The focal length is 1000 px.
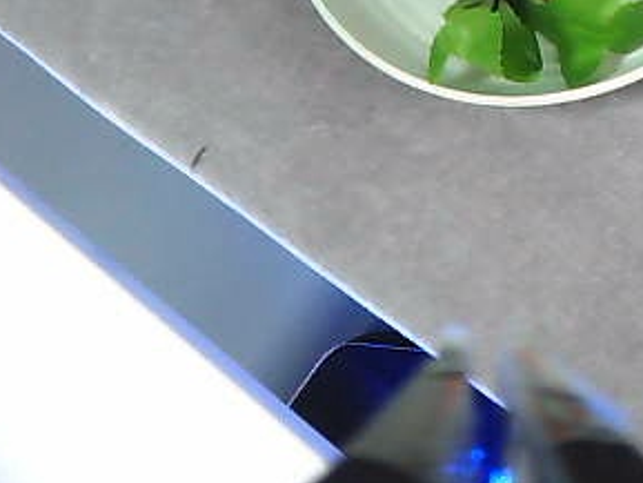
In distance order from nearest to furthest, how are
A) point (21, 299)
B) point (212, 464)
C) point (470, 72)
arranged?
point (470, 72) → point (212, 464) → point (21, 299)

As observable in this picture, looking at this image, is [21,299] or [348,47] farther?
[21,299]

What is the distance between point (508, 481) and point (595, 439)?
1.5cm

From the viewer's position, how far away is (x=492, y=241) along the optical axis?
354mm

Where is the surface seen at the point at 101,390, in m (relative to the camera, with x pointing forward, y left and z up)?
(0.408, 0.082, -0.056)

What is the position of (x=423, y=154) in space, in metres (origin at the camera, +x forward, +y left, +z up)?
(0.370, -0.037, 0.032)

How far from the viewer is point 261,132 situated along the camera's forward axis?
398 millimetres

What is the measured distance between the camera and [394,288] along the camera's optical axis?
0.366m

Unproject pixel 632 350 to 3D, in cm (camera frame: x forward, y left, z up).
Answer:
(32.7, -10.3, -3.7)

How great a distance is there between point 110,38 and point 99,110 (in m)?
0.031

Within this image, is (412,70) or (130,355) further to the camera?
(130,355)

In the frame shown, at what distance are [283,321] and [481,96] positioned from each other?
2.724 feet

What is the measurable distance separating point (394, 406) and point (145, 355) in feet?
0.992

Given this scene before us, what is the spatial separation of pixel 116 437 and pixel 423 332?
4.94 inches

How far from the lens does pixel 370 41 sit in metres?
0.371

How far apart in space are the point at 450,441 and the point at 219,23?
33.7cm

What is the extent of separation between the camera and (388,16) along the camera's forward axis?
385 millimetres

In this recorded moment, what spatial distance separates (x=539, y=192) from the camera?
13.76 inches

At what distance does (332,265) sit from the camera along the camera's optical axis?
37.7 centimetres

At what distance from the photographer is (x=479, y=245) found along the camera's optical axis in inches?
13.99

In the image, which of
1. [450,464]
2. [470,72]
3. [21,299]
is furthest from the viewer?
[21,299]

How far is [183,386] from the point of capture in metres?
0.395

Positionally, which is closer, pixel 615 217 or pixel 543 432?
pixel 543 432
